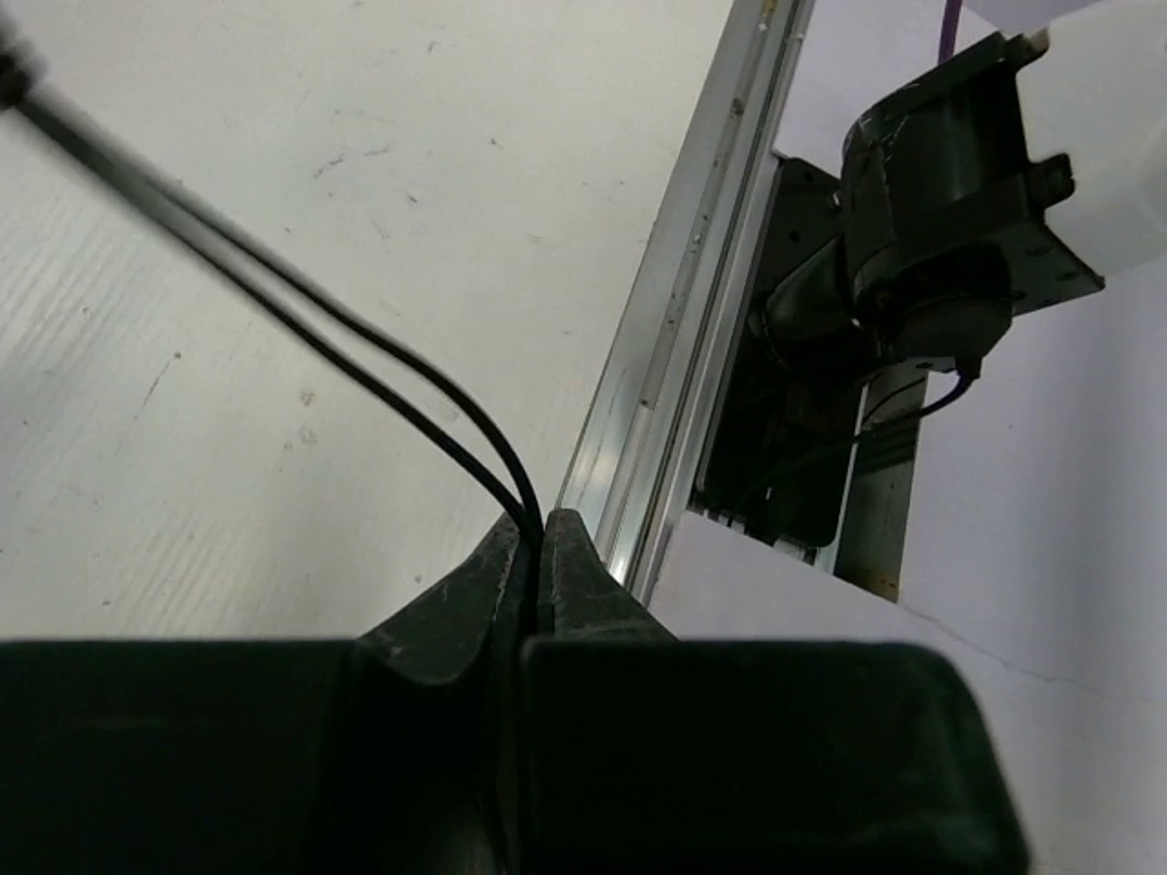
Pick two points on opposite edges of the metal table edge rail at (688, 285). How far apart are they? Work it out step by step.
Actual span ≈ 5.3 cm
Endpoints: (640, 269), (739, 303)
Span in pixels = sqrt((739 - 640)^2 + (303 - 269)^2) = 105 px
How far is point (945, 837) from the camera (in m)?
0.028
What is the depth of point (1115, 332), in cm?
44.2
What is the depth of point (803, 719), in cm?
3.1
